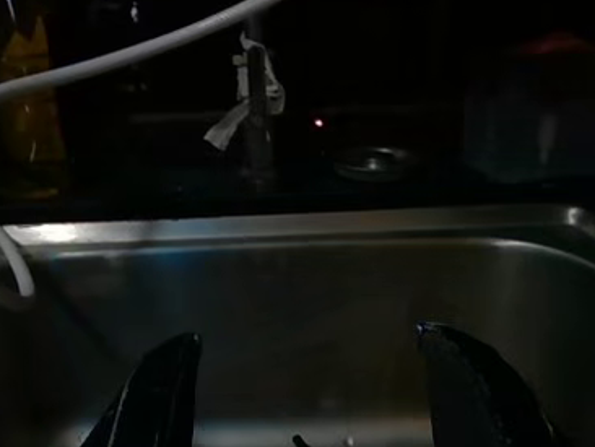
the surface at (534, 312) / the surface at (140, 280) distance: 33.1 centimetres
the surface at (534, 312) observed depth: 55.7 centimetres
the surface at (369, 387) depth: 60.9 centimetres
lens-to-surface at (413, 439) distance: 61.1 centimetres
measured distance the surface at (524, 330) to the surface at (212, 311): 26.6 centimetres
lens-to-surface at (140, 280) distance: 55.9 centimetres
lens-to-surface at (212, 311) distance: 57.4 centimetres
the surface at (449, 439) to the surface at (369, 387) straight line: 52.8 centimetres
